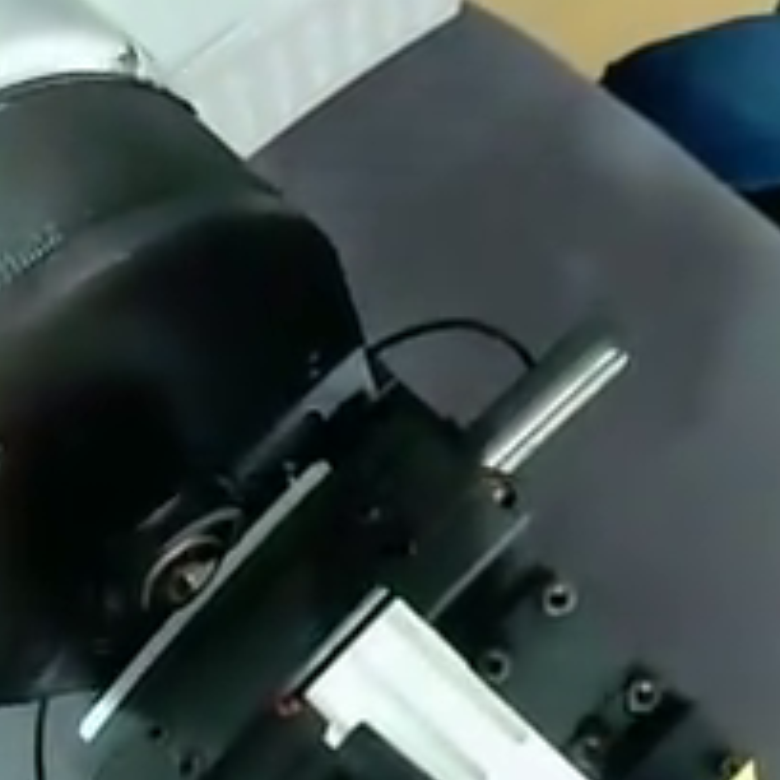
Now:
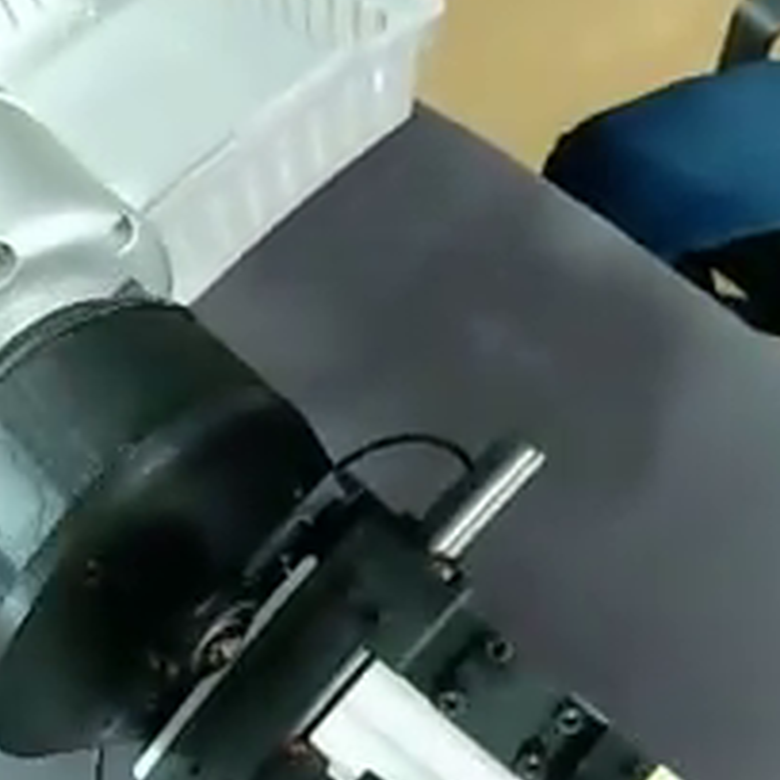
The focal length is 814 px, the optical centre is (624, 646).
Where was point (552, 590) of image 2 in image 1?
[581, 523]
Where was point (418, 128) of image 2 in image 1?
[466, 27]
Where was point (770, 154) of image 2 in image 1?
out of view
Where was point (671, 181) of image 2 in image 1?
[722, 118]
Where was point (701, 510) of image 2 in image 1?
[751, 449]
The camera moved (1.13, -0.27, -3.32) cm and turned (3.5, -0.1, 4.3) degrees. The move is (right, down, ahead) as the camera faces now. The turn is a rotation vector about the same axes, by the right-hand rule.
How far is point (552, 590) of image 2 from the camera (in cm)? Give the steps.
Same point in image 1: (581, 523)
Lens distortion: small
Corrected for the turn = (581, 523) rotated by (-3.5, 0.1, -4.3) degrees = (576, 577)
Disparity in x = 576 − 552 = 24 px
Pixels from centre = 576 − 624 = -48 px
Depth = (focal length × move right − pixels from centre × move ahead) / disparity = (814 × 1.13 − (-48) × (-3.32)) / 24 = (919.82 − 159.36) / 24 = 760.46 / 24 = 31.7 cm
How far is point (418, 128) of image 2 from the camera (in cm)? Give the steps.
Same point in image 1: (466, 27)
Lens distortion: too large to triangulate
Estimated depth ≈ 34.6 cm
